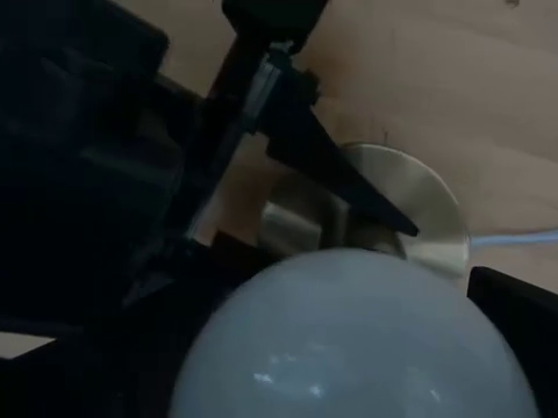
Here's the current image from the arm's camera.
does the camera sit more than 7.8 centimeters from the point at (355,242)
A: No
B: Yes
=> B
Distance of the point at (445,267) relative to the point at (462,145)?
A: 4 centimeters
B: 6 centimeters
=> B
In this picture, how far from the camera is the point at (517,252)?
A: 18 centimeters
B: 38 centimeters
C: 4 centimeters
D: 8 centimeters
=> A
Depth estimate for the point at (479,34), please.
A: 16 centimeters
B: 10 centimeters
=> A
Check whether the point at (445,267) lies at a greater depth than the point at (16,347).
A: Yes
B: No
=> B
